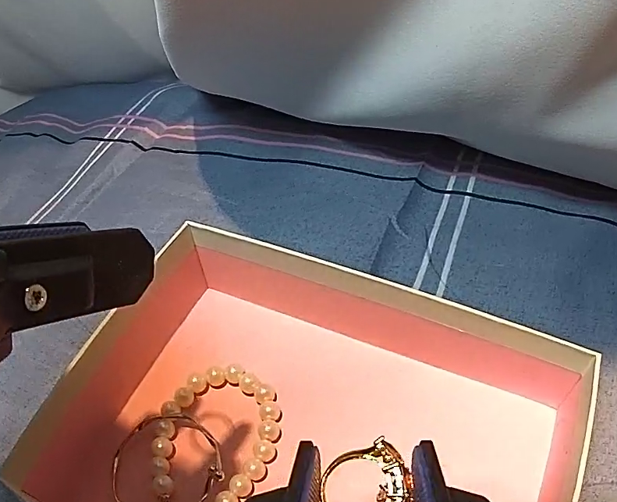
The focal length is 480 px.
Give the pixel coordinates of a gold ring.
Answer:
(365, 483)

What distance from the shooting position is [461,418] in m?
0.20

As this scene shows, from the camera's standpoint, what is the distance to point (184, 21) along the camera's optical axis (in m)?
0.23

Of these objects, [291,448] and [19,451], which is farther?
[291,448]

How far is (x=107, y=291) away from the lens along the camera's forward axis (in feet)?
0.35

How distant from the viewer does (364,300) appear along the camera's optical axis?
0.21m

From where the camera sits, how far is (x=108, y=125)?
43.1 cm

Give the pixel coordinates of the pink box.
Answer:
(388, 296)

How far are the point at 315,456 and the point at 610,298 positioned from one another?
208mm

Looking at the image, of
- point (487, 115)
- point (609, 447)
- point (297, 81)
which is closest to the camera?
point (609, 447)

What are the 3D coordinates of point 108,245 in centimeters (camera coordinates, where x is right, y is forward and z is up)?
(-4.7, 10.6, 0.3)

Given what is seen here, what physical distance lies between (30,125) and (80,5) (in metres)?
0.18

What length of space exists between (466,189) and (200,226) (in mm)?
175

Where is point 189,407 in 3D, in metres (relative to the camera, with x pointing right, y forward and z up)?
(-0.058, 0.214, -0.072)

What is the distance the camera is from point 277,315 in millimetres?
247

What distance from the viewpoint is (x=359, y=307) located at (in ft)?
0.70

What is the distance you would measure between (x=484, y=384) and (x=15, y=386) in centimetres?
25.4

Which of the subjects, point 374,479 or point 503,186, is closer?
point 374,479

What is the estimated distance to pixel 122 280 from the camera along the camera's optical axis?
110 mm

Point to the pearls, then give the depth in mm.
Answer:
(254, 428), 205 mm
